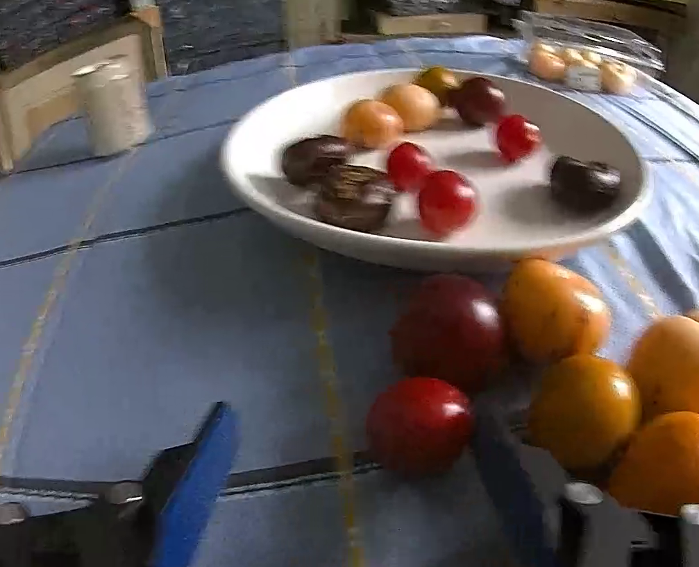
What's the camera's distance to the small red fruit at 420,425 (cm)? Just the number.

10.8

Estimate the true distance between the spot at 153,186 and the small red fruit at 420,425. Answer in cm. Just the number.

26.6

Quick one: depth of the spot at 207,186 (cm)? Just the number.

27.5

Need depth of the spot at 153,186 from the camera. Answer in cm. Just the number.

28.7

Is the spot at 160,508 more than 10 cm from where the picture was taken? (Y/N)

N

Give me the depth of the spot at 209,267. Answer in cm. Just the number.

21.2

